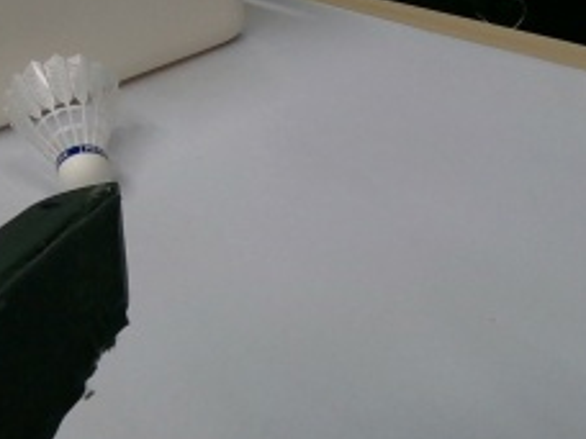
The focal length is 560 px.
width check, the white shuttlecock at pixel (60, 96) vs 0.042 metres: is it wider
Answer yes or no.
Yes
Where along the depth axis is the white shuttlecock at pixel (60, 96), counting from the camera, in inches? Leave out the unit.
12.1
